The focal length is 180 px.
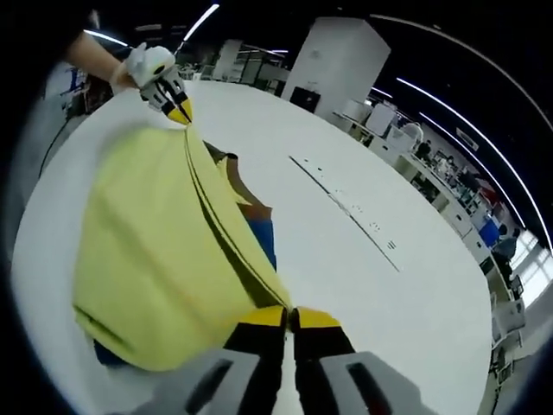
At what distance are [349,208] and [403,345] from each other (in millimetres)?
220

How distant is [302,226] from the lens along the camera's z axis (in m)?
0.216

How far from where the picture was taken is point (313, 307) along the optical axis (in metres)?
0.146

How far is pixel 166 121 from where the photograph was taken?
1.017 ft

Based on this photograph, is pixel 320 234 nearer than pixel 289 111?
Yes

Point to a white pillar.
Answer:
[333,60]

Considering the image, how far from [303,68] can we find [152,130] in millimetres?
3006

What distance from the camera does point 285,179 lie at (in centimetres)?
28.1

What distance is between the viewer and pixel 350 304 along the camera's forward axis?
0.523ft

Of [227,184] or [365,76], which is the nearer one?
[227,184]

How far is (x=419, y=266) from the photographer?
0.250m

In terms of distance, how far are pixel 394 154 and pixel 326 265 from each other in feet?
6.796

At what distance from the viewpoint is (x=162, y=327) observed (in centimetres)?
8.0

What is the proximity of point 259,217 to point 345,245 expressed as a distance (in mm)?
111

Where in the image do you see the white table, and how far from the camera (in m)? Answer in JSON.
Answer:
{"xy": [389, 294], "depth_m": 0.184}

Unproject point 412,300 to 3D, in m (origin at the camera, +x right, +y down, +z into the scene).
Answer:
(0.171, 0.108, 0.189)

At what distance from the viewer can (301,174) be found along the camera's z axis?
0.312 meters

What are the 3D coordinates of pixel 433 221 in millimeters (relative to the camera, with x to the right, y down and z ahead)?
(485, 2, 463)

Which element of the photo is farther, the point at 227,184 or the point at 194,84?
the point at 194,84
